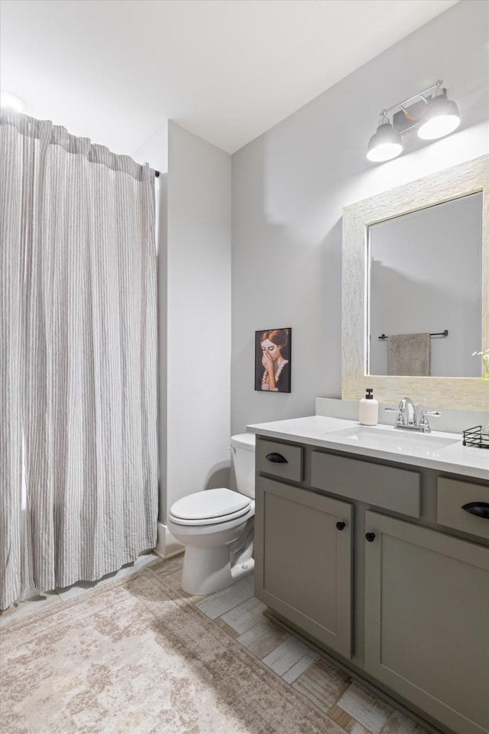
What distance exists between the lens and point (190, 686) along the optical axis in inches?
52.5

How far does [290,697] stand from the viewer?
1.29 metres

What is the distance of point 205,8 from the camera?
1558 mm

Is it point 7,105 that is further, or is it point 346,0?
point 7,105

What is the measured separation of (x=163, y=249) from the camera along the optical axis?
2271 millimetres

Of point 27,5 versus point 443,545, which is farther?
point 27,5

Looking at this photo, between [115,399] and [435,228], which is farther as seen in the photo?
[115,399]

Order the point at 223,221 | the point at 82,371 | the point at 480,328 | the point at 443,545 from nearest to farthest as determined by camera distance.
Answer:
the point at 443,545 → the point at 480,328 → the point at 82,371 → the point at 223,221

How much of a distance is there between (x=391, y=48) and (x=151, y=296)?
169 cm

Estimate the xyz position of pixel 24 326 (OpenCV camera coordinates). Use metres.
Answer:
(-1.05, -0.20, 1.78)

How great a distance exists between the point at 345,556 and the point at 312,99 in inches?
89.7

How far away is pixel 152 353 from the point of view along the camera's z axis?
2227 millimetres

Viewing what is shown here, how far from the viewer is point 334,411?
1919mm

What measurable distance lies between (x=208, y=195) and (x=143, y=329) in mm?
1017

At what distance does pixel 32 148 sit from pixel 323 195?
147 cm

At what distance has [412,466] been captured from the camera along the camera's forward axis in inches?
44.4

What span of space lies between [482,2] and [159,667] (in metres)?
2.84

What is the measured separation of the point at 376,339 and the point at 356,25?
138 cm

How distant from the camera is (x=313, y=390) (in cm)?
208

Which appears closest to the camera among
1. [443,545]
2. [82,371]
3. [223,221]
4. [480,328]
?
[443,545]

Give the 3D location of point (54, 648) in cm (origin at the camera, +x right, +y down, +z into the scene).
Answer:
(-77, 114, 151)

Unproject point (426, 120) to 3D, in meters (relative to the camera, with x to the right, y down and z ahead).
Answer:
(0.74, -1.00, 1.51)

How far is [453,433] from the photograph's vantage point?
1505 millimetres
